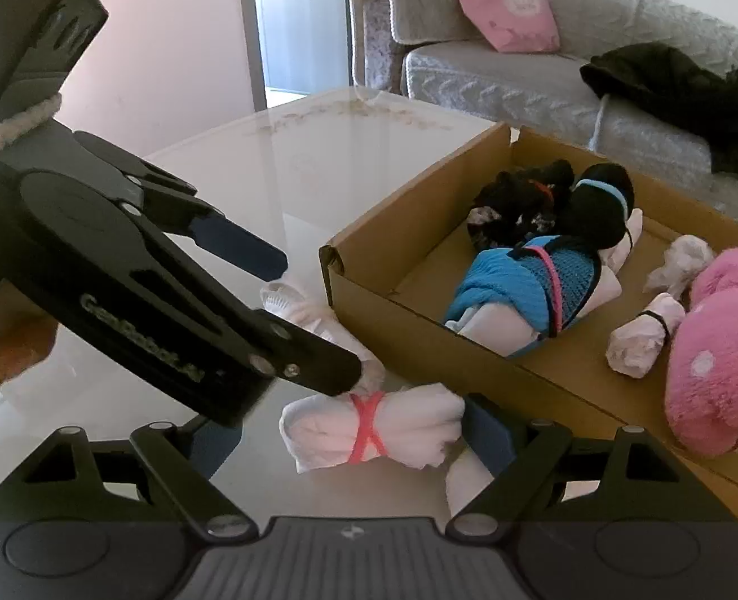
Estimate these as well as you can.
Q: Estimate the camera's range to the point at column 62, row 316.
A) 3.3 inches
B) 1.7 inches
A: A)
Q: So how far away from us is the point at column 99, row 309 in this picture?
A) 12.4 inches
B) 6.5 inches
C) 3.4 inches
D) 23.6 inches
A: C)
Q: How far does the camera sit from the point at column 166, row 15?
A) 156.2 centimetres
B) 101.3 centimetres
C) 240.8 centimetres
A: B)
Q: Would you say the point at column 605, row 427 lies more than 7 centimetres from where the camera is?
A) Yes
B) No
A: A)
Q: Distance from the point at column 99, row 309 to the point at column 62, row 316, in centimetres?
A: 1.1 centimetres
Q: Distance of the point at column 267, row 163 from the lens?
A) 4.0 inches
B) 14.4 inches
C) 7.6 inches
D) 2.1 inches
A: B)
